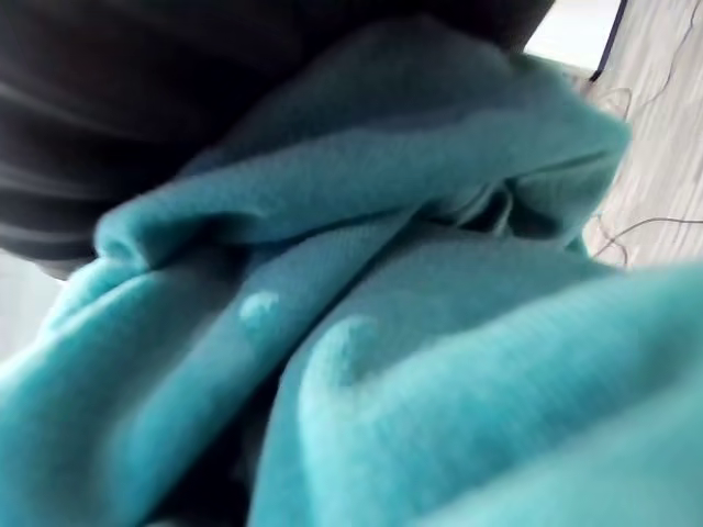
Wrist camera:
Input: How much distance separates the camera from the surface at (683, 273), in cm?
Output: Roughly 4.1 cm
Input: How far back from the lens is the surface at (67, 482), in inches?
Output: Roughly 1.6 in
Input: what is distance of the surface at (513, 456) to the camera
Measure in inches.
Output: Roughly 1.3 in
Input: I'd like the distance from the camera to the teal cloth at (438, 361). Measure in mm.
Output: Roughly 40 mm
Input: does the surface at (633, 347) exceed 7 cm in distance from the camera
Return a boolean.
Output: False
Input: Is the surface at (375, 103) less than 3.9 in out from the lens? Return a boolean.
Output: True
